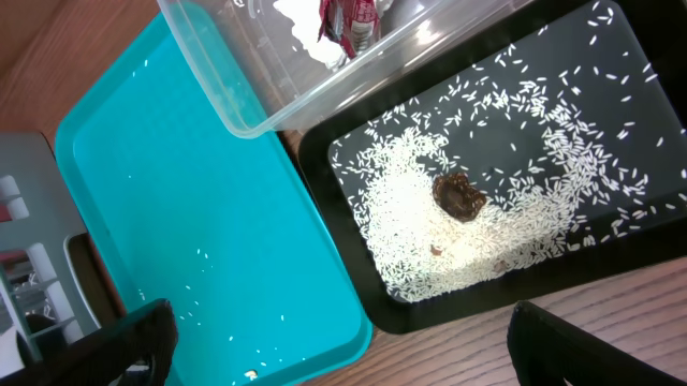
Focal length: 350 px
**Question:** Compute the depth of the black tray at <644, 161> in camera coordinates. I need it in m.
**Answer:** Roughly 0.244 m.

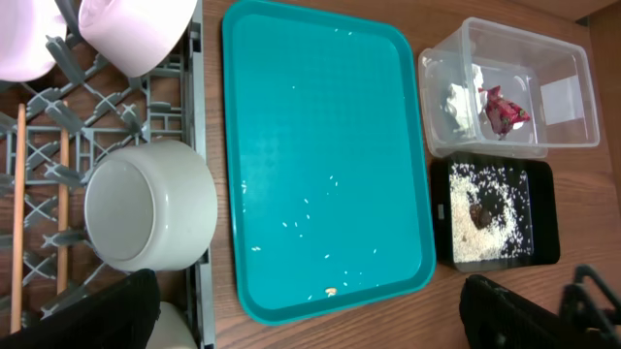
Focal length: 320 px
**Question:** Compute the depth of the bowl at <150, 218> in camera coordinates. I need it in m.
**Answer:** Roughly 0.235 m.

